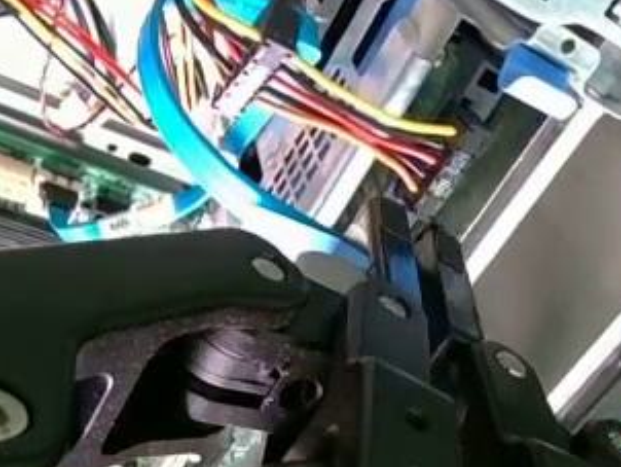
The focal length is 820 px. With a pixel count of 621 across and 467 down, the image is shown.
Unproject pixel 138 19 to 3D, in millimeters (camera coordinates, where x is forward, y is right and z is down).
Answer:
(300, -60, -75)

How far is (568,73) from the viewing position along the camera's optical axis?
0.176 meters

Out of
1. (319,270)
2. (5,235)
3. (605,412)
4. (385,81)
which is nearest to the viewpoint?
(319,270)

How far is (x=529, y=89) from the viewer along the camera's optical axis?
0.170 meters

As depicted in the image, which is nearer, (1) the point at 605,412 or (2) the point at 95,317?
(2) the point at 95,317

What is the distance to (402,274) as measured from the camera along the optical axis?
0.138 metres

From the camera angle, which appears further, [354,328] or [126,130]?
[126,130]

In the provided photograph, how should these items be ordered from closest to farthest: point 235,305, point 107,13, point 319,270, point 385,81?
point 235,305, point 319,270, point 385,81, point 107,13

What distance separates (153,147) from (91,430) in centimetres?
24.8

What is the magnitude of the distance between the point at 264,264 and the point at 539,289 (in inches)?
7.03

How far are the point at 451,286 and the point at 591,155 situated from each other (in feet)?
0.485

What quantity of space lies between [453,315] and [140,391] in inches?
2.13

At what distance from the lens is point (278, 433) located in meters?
0.112

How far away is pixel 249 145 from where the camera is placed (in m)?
0.265

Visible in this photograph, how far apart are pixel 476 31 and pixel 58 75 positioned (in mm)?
185

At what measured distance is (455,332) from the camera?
13.0cm

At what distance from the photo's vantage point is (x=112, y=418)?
9.6cm

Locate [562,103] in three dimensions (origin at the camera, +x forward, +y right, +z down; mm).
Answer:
(172, 53, -27)

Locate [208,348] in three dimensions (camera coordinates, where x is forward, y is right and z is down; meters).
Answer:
(0.107, -0.013, 0.015)

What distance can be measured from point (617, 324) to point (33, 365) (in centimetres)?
16.6

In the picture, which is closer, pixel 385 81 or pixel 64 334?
pixel 64 334

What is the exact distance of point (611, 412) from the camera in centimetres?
21.4

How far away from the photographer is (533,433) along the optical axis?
110 millimetres
